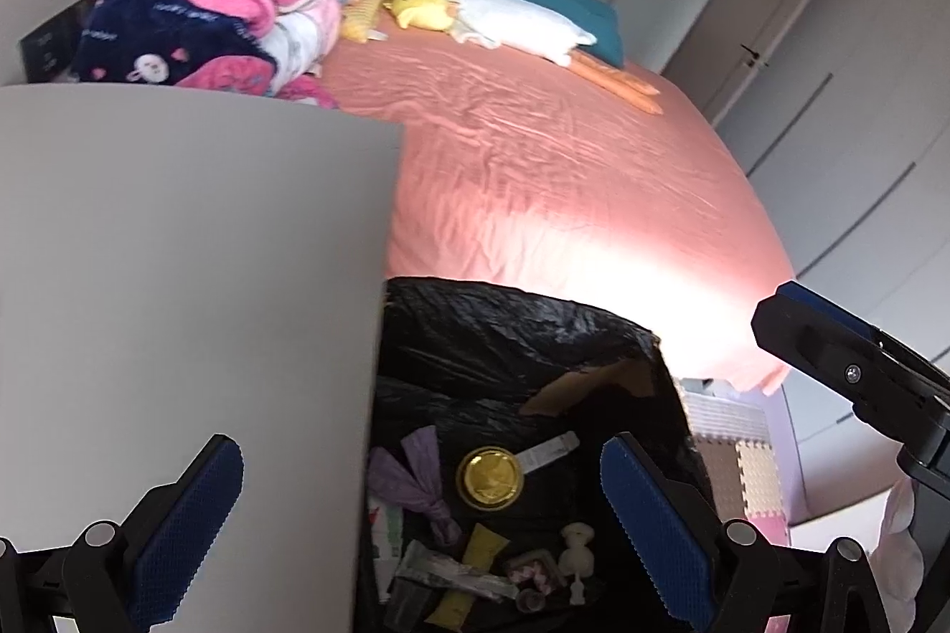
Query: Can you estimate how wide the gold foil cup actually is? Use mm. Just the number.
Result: 78
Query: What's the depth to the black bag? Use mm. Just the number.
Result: 467
